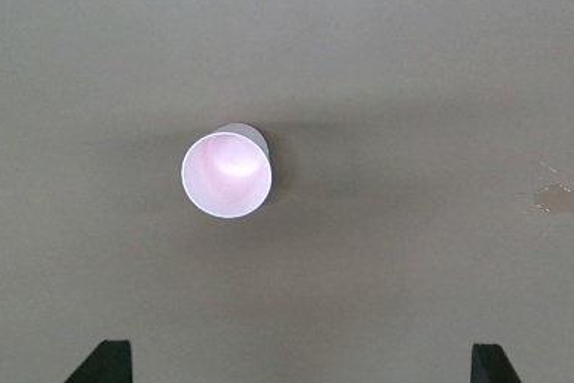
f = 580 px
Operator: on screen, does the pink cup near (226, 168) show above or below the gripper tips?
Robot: above
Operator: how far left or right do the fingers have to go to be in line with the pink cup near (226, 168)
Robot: left: 10.2 cm
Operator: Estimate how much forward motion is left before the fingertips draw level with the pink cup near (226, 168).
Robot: 39.6 cm
